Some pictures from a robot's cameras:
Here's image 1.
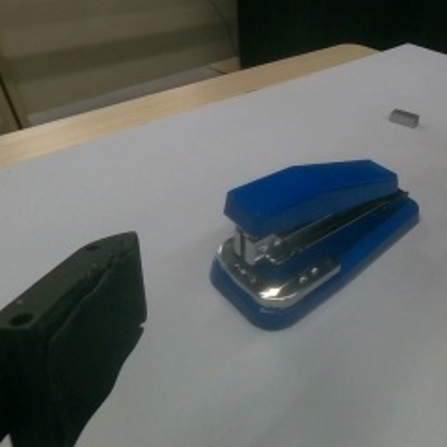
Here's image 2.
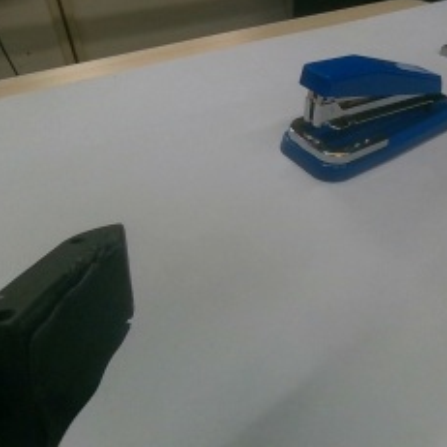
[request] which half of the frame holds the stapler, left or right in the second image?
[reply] Right.
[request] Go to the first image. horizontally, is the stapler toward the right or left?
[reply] Right.
